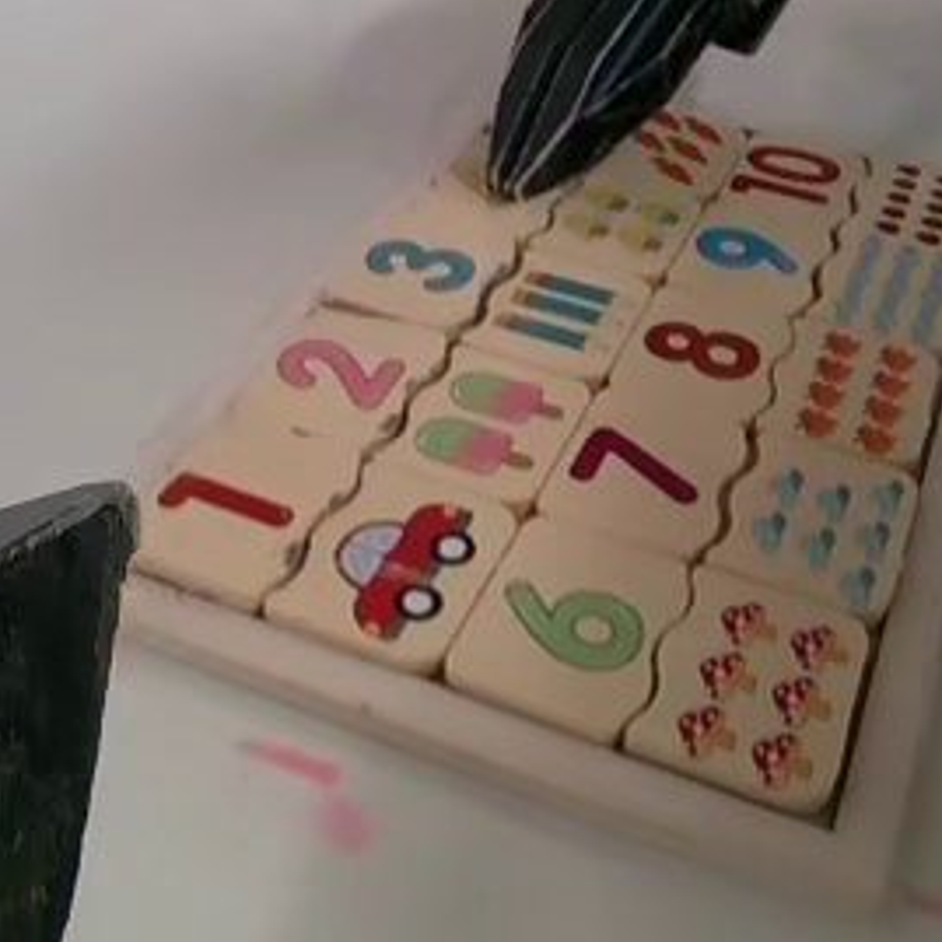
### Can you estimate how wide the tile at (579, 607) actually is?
~2.6 cm

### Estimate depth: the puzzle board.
~22.4 cm

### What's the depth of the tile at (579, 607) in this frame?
~20.6 cm

